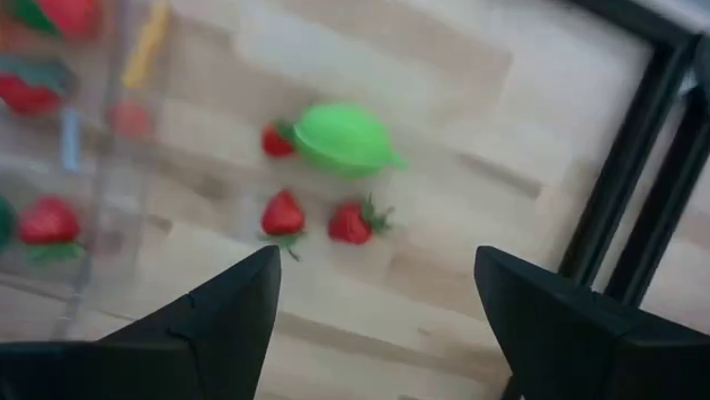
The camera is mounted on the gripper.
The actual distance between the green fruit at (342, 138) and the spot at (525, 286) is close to 184 millimeters.
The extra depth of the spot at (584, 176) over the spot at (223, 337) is 255 millimeters.
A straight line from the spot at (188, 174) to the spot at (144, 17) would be 114 millimeters long.
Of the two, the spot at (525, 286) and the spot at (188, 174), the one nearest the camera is the spot at (525, 286).
